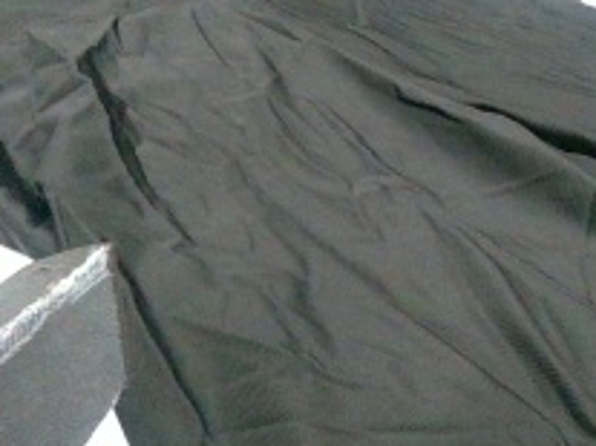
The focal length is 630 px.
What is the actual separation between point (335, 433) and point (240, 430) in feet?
0.07

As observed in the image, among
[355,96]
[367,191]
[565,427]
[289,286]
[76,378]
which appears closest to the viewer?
[76,378]

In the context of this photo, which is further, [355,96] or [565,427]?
[355,96]

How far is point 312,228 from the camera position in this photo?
202 millimetres

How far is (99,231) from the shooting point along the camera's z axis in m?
0.19

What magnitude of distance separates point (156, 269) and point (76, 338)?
0.11 metres

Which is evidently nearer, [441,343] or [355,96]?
[441,343]

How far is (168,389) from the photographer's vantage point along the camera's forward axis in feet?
0.51

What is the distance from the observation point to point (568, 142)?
0.25 m

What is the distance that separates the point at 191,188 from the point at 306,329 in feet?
0.22

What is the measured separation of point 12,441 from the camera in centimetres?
6.7

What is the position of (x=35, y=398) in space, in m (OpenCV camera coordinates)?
(-0.028, 0.019, 0.071)

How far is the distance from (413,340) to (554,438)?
0.04 m

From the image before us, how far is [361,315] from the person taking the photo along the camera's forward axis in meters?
0.18

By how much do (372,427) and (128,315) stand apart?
0.230 ft

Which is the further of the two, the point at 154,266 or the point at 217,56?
the point at 217,56

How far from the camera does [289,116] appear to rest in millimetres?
245

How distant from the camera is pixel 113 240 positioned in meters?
0.19

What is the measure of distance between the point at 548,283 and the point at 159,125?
0.15 meters

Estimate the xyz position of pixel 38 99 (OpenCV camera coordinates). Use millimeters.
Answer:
(-93, -45, 239)

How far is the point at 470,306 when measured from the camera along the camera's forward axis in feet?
0.60

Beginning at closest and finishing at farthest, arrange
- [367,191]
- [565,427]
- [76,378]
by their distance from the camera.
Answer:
[76,378], [565,427], [367,191]

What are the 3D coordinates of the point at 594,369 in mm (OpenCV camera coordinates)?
(85, 42, 170)
